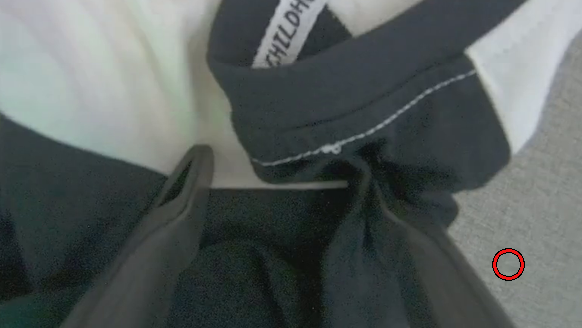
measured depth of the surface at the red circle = 16.5 centimeters.
